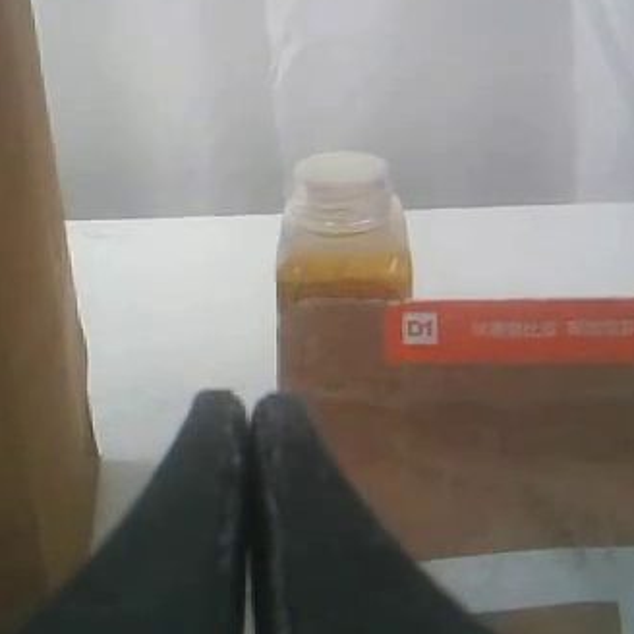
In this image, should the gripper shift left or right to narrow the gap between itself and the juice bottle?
right
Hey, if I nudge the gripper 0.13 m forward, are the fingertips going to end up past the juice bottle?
no
